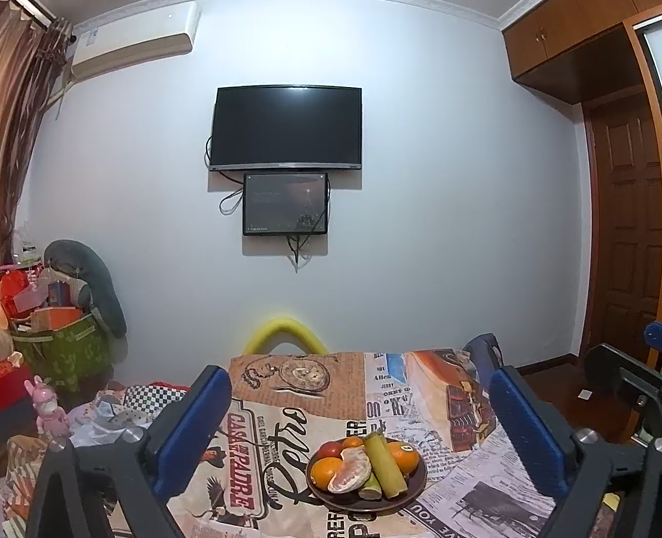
Work out how far the spot at (556, 450) is from the camera's viewpoint. Answer: Close to 0.2 feet.
Measure the straight-line distance from the spot at (556, 450) to the spot at (331, 14). Answer: About 6.7 feet.
Quick one: depth of the spot at (480, 452)? Answer: Approximately 1.5 feet.
How far into the scene is the spot at (387, 330), counting from the camera? Answer: 5.3 feet from the camera.
